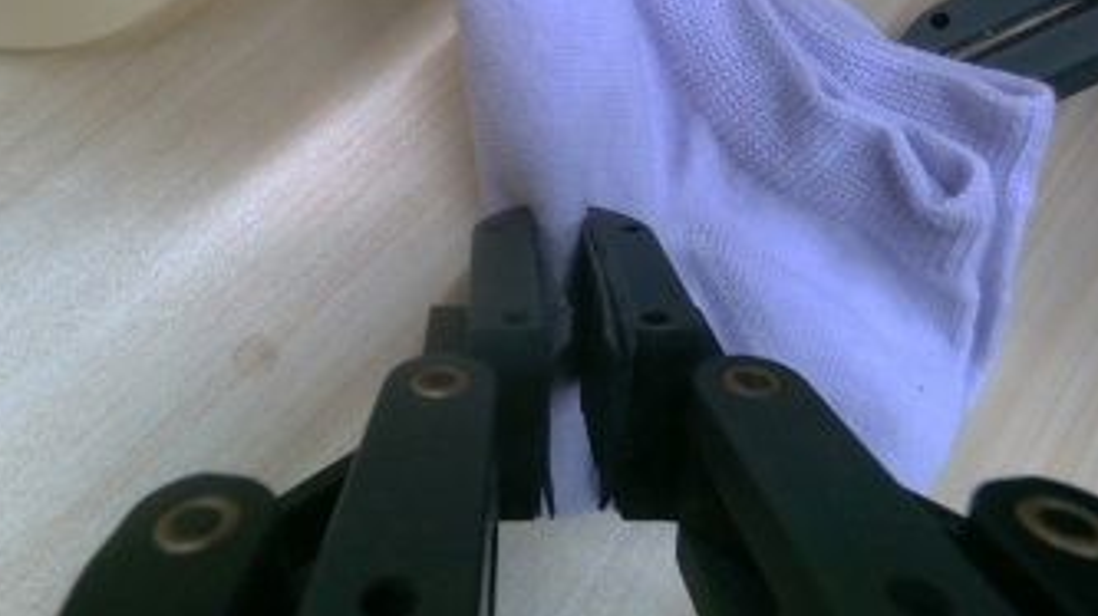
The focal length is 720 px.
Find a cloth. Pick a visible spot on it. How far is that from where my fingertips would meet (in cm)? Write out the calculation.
Where the fingertips would meet: pixel (549, 272), depth ≈ 11.4 cm
Cloth: pixel (694, 100), depth ≈ 11.1 cm
Ahead = object depth - fingertip depth = 11.1 - 11.4 = -0.3 cm
Right of the fingertips ≈ 2.2 cm
Down from the fingertips ≈ -2.7 cm
Straight-line distance = sqrt(ahead^2 + right^2 + down^2) = sqrt((-0.3)^2 + 2.2^2 + (-2.7)^2) = 3.5 cm
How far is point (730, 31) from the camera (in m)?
0.107
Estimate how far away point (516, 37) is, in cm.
9.2
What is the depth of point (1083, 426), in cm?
15.3
